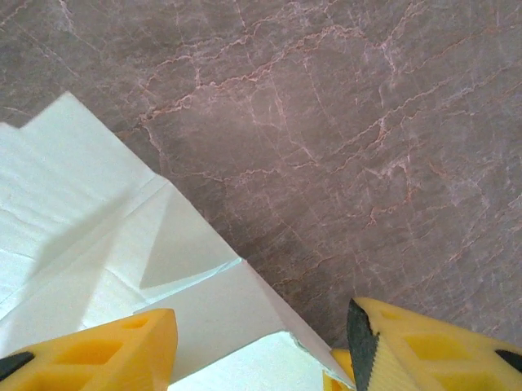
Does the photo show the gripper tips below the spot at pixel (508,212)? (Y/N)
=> Y.
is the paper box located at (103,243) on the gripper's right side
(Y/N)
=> N.
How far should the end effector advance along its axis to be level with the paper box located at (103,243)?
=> About 5.5 centimeters.
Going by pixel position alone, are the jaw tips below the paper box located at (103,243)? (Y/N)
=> Y.
